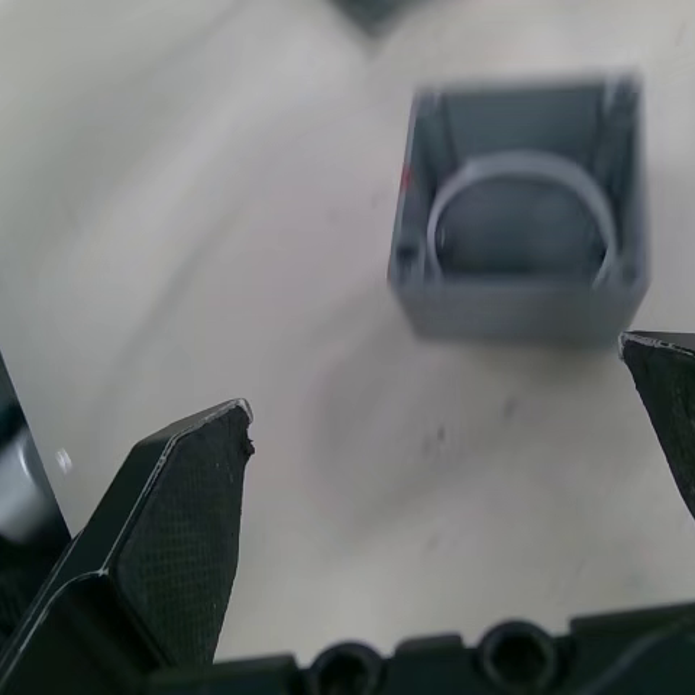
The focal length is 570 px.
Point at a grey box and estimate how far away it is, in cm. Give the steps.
Position in the image: (585, 122)
Edge pixels: (398, 211), (645, 211)
Size in the image = 645 - 398 = 247 px
True size ≈ 6.8 cm
Distance from the camera = focal length * true size / size in the image = 570 * 6.8 / 247 = 15.7 cm
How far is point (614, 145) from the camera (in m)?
0.18
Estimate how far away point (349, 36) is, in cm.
27.1
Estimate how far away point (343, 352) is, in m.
0.20
